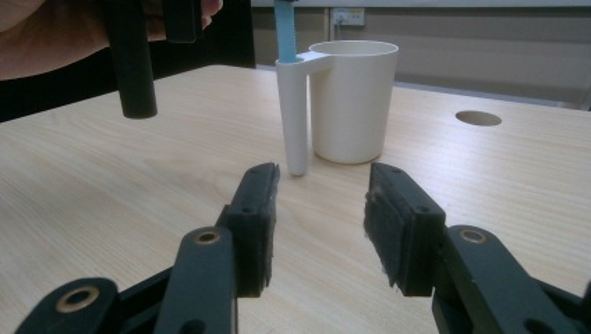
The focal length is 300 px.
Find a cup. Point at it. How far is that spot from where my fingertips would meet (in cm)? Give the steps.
Where the fingertips would meet: at (318, 184), depth ≈ 11.2 cm
Cup: at (350, 66), depth ≈ 22.9 cm
Ahead = object depth - fingertip depth = 22.9 - 11.2 = 11.7 cm
Right of the fingertips ≈ 3.3 cm
Down from the fingertips ≈ -8.3 cm
Straight-line distance = √(ahead² + right² + down²) = √(11.7² + 3.3² + (-8.3)²) = 14.7 cm
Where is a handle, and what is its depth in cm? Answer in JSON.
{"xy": [314, 61], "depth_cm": 22.0}
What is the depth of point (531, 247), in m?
0.188
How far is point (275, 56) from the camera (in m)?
1.826
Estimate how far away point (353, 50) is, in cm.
29.3
